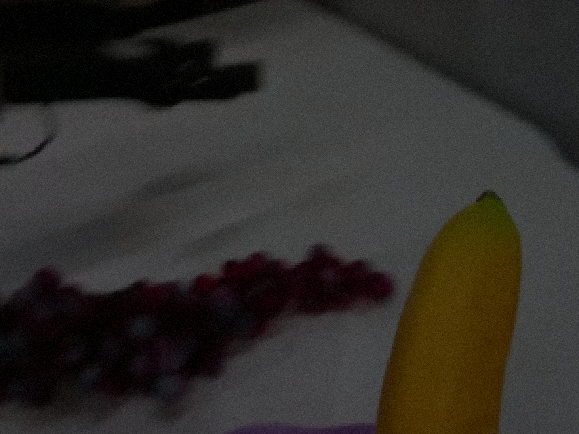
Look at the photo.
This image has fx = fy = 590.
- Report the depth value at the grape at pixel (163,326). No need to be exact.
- 316mm or so.
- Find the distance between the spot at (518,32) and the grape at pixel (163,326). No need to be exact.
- It comes to 486mm.
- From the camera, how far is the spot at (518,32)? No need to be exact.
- Depth: 606mm.
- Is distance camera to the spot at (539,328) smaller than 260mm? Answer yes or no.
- no
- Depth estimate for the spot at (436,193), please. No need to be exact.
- The camera is 506mm from the spot at (436,193).
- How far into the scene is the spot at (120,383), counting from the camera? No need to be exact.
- Approximately 319mm.
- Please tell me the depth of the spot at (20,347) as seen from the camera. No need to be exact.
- It's about 285mm away.
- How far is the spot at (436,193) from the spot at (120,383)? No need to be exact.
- My estimate is 307mm.
